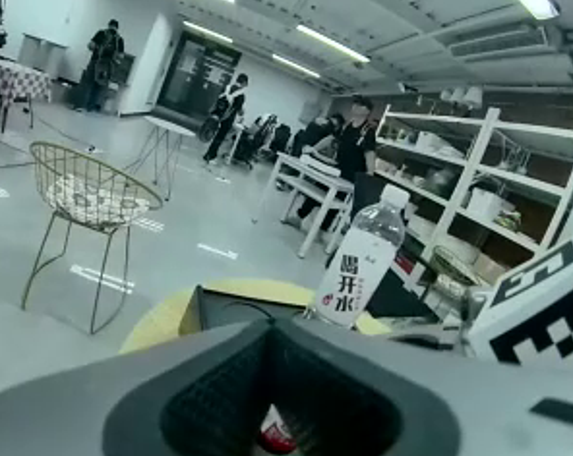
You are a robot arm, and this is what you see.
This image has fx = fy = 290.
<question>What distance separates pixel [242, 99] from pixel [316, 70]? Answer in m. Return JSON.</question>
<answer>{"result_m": 1.36}</answer>
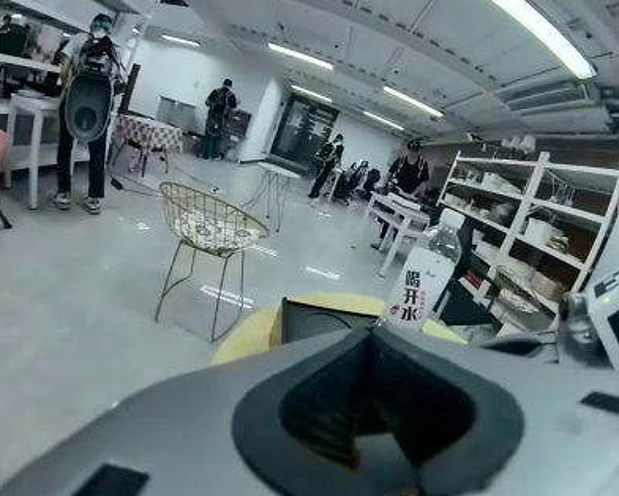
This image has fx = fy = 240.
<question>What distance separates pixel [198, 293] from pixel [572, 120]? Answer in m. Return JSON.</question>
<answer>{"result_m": 4.21}</answer>
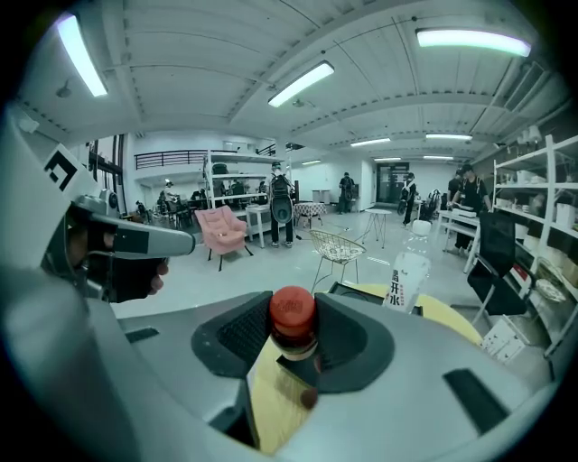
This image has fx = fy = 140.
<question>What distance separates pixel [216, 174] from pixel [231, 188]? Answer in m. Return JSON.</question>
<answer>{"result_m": 0.50}</answer>
